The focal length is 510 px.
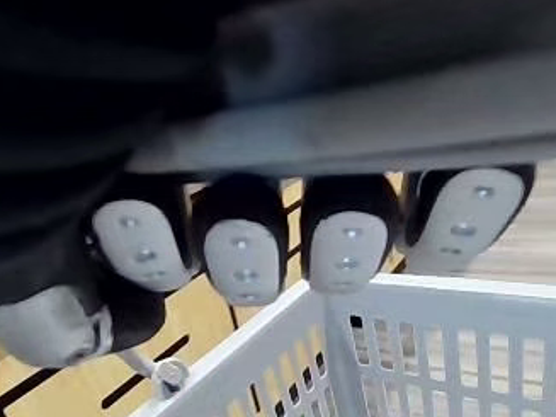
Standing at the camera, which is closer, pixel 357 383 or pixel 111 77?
pixel 111 77

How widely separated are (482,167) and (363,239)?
2.0 centimetres

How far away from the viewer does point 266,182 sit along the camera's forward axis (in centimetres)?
7.9

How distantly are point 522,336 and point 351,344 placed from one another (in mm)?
96

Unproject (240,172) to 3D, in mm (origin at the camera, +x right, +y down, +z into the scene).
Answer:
(-5, -5, 73)

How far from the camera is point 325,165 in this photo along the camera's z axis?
67 mm

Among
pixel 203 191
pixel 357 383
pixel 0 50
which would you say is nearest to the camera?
pixel 0 50

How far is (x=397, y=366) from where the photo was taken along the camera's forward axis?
29.0 cm

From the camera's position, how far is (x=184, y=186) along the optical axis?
0.083 metres

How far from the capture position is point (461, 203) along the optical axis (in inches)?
2.96

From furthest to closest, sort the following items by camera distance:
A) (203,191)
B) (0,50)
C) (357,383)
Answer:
1. (357,383)
2. (203,191)
3. (0,50)

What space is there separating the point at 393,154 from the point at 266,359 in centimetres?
19.7

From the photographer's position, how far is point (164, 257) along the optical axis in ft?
0.278

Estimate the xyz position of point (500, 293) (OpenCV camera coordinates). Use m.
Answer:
(0.103, 0.040, 0.239)

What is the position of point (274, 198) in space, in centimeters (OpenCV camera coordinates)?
(-0.1, -0.1, 8.0)

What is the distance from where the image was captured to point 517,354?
23.9 centimetres

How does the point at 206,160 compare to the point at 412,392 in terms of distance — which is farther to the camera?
the point at 412,392

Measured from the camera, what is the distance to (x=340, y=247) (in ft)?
0.271

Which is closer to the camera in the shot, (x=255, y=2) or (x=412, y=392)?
(x=255, y=2)

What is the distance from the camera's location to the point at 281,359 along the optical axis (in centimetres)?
25.8

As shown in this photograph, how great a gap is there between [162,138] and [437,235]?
0.144 ft

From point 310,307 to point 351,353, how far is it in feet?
0.143

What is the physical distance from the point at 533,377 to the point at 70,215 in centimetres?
25.1
